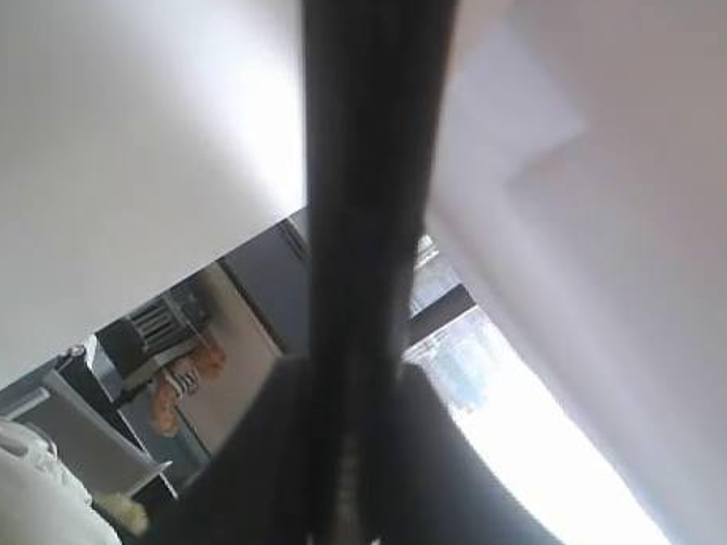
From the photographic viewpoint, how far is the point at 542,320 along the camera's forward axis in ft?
2.125

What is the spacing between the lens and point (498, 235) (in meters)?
0.611

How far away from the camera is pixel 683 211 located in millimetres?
453

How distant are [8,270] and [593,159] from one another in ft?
1.164

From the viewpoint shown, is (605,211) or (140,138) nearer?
(140,138)

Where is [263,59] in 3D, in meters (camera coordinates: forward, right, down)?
(0.238, -0.031, -0.066)

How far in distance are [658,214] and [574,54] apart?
11.0 centimetres

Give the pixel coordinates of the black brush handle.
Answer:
(373,144)

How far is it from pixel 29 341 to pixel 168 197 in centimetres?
8.3

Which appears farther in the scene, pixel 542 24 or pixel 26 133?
pixel 542 24

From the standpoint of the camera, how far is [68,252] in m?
0.257

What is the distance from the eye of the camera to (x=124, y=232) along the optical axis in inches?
10.89

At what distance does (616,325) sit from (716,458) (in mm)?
125

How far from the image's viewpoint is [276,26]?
8.88 inches

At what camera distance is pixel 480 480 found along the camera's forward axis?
86mm

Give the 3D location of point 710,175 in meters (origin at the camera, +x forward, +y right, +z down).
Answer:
(0.420, 0.186, -0.052)

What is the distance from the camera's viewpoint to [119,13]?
170 millimetres

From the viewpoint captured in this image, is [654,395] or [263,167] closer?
[263,167]
